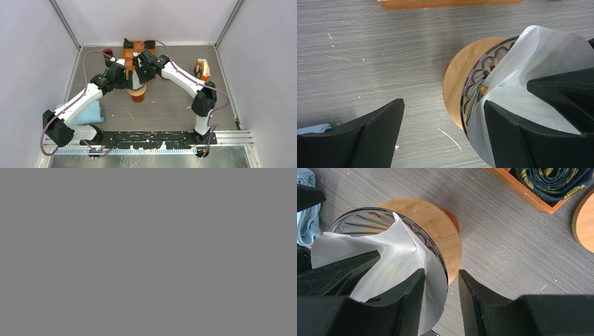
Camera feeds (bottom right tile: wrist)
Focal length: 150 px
* **axial distance tip to the dripper at (356, 220) (mm):** 11
* **forward reach from the jaw tips to the round wooden stand at (440, 231) (mm):** 37
* **the wooden disc at (585, 220) observed depth (mm):** 226
